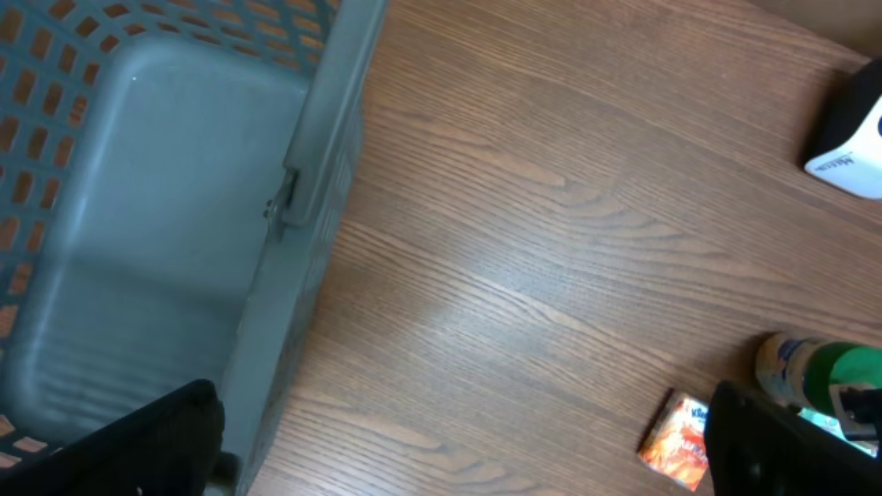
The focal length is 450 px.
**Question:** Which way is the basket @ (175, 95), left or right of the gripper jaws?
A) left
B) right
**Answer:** A

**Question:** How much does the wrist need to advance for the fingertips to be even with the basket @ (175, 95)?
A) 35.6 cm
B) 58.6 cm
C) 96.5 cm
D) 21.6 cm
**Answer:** A

